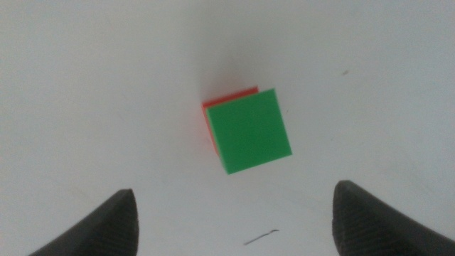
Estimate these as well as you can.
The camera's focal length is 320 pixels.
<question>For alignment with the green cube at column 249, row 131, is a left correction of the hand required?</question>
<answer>no</answer>
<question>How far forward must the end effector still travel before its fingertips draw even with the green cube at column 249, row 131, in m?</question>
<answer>Roughly 0.109 meters ahead of the tips.</answer>
